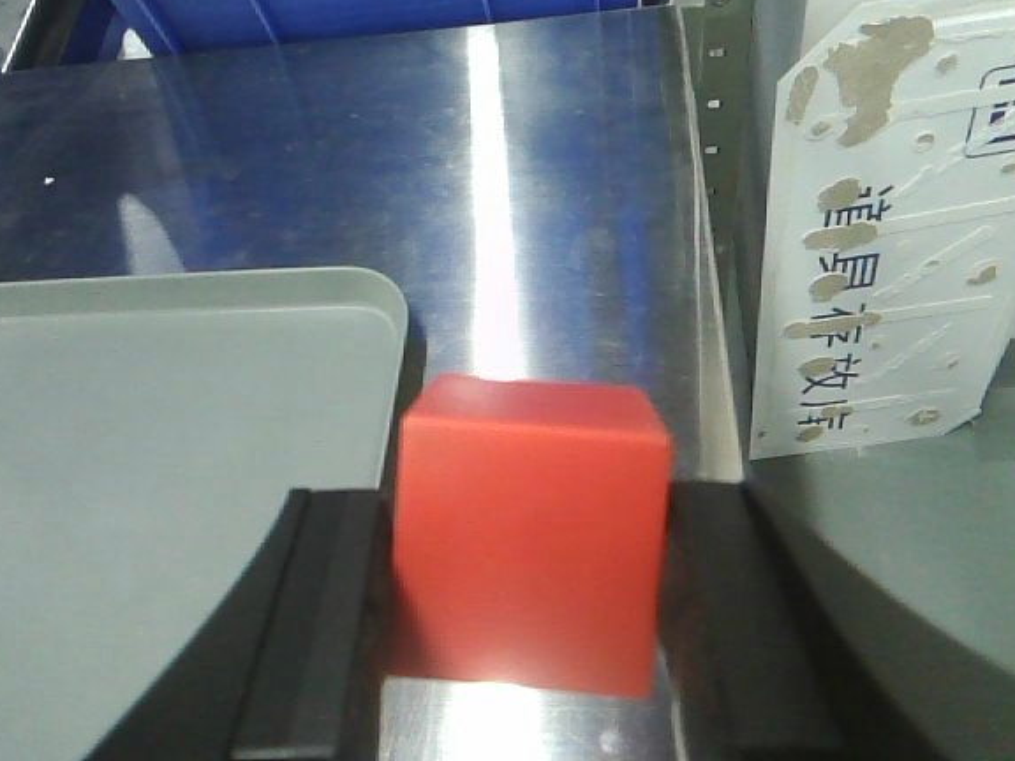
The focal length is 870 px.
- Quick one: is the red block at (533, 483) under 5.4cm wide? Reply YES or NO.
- YES.
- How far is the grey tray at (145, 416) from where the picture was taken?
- Seen from the camera, the grey tray at (145, 416) lies at a depth of 36.0cm.
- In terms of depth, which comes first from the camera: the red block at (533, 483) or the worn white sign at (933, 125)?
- From the camera's viewpoint, the closer of the red block at (533, 483) and the worn white sign at (933, 125) is the red block.
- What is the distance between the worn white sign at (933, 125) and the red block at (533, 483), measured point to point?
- The 3D distance between the worn white sign at (933, 125) and the red block at (533, 483) comes to 80.4cm.
